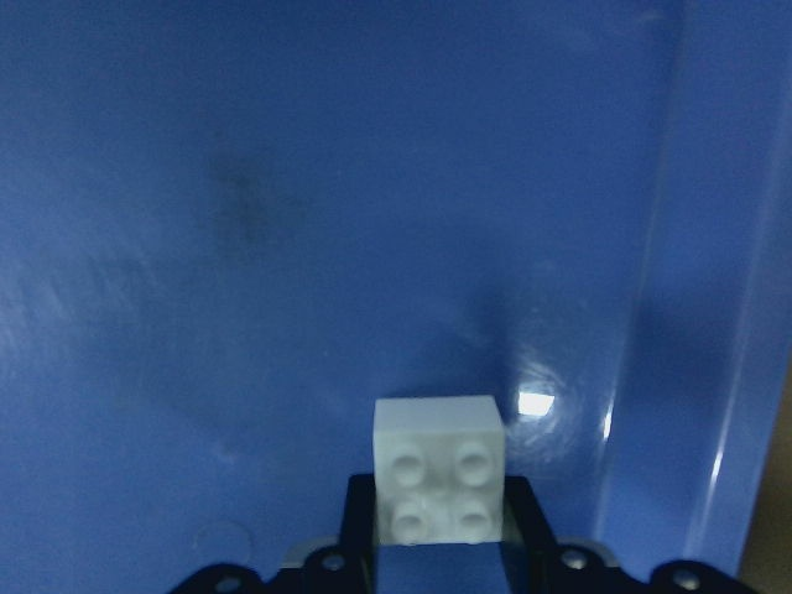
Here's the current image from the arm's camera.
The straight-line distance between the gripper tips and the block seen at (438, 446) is 0.031m.
